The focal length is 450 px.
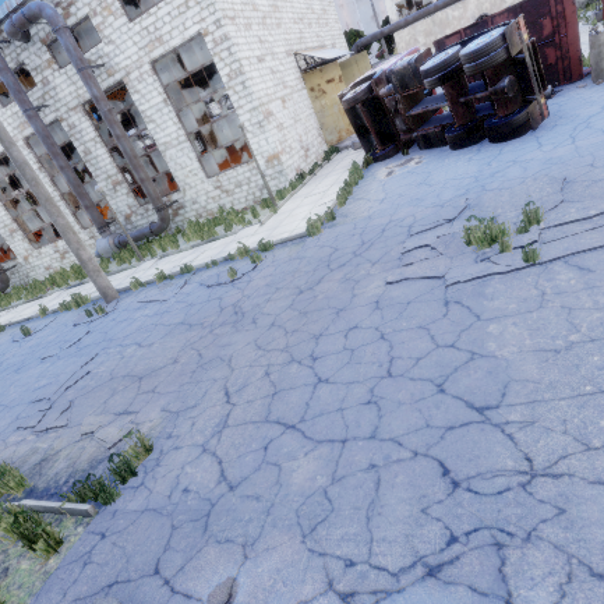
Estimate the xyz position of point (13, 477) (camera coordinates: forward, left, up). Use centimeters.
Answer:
(648, 422, -259)

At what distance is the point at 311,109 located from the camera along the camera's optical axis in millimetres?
24740

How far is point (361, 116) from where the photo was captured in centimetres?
1838

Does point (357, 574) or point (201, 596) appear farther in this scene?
point (201, 596)

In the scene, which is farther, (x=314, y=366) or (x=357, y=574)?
(x=314, y=366)

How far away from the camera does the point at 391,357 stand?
5745mm

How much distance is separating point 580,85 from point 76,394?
58.5 ft

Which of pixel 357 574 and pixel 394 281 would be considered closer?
pixel 357 574

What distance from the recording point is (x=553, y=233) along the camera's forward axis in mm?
6892

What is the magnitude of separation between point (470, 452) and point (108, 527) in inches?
161

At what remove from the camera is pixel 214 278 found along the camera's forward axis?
12.6 meters

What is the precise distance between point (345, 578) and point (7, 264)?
106ft

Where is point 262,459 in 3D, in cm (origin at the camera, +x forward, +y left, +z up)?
(498, 44, -180)

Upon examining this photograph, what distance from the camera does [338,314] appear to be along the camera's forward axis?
750 centimetres

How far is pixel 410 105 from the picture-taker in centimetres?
1620

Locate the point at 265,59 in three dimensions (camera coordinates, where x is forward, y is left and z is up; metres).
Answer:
(20.83, 1.59, 10.77)

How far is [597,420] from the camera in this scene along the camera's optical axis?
368 centimetres

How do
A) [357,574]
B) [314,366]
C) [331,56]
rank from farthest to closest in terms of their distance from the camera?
[331,56] → [314,366] → [357,574]

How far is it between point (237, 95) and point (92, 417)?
15816 mm

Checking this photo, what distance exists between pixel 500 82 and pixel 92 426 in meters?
13.1

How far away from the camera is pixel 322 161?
78.7 ft

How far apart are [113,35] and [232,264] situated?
13.3 metres

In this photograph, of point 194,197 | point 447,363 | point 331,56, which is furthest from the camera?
point 331,56
